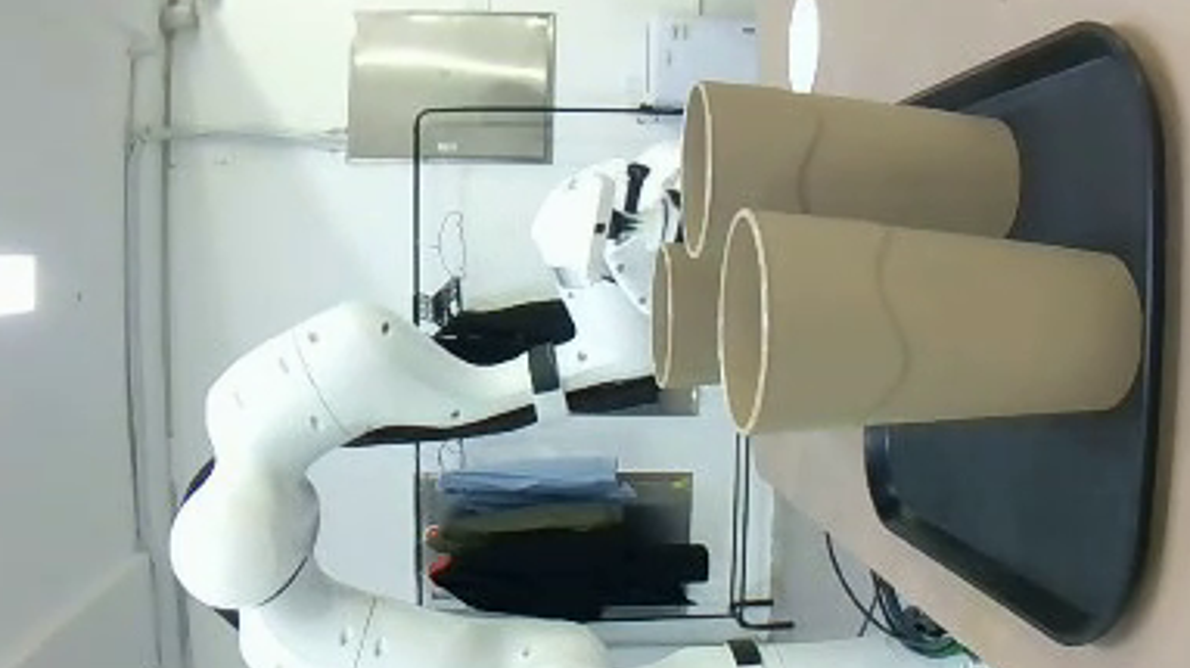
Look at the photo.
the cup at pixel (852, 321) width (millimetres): 72
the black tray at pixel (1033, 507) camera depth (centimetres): 51
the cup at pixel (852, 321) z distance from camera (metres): 0.39
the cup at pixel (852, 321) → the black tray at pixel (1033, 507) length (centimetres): 18
